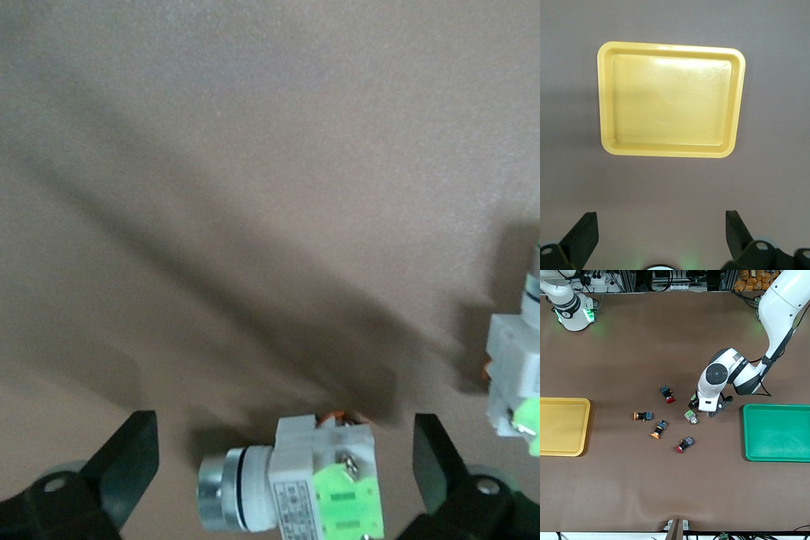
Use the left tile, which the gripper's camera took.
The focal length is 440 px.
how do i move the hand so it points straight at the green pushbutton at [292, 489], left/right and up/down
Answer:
right 0.4 centimetres, down 0.5 centimetres
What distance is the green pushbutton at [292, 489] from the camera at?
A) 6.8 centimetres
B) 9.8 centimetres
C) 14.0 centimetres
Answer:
C
